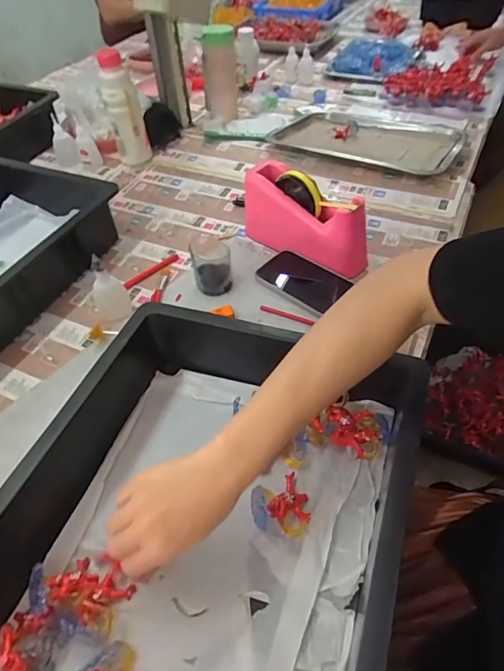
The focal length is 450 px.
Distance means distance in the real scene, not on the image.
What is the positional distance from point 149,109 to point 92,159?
16.2 cm

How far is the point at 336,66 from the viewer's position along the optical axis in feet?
3.927

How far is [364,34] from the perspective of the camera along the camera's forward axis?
131.9cm

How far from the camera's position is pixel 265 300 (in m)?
0.612

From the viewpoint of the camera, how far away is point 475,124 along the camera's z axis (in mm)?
968

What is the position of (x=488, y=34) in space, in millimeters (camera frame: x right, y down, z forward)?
(611, -779, 1153)

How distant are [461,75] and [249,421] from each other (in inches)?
42.73

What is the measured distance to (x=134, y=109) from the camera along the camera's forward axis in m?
0.840

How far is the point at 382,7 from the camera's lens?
1.378 m

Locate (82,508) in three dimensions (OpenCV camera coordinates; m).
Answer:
(-0.160, 0.164, 0.421)

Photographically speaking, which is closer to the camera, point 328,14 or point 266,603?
point 266,603

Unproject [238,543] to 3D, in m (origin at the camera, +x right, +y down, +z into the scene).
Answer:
(-0.012, 0.186, 0.398)

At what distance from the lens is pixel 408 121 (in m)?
0.965

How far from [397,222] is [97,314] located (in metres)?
0.481

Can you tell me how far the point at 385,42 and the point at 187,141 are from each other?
0.696 m

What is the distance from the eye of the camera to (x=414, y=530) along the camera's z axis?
494mm

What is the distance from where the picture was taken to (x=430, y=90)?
1.013 metres

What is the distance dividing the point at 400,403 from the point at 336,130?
707 millimetres

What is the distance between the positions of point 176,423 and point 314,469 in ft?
0.522

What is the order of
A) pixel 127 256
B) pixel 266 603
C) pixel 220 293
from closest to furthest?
pixel 266 603 < pixel 220 293 < pixel 127 256

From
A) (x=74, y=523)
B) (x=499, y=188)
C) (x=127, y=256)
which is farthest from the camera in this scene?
(x=499, y=188)

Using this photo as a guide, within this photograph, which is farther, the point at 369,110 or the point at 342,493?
the point at 369,110
